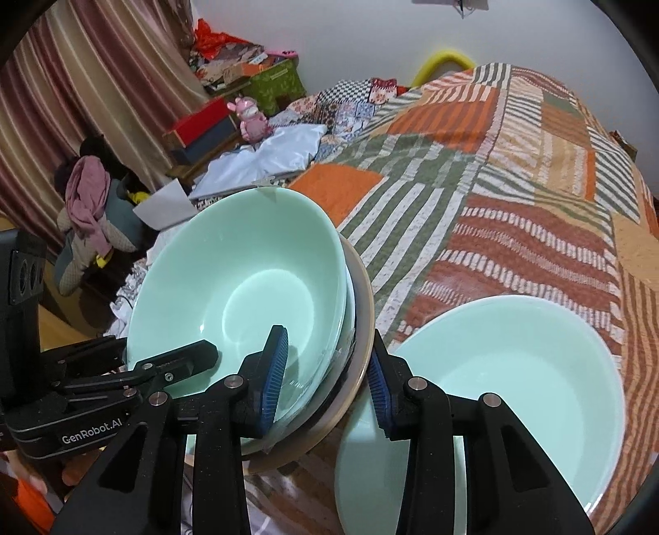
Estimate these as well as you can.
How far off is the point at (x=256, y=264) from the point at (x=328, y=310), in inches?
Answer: 2.6
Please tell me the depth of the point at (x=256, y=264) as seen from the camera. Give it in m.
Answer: 0.168
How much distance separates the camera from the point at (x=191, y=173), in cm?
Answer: 85.5
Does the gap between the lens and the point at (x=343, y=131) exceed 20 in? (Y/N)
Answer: Y
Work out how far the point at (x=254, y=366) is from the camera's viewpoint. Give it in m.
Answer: 0.087
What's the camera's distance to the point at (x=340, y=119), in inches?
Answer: 32.2
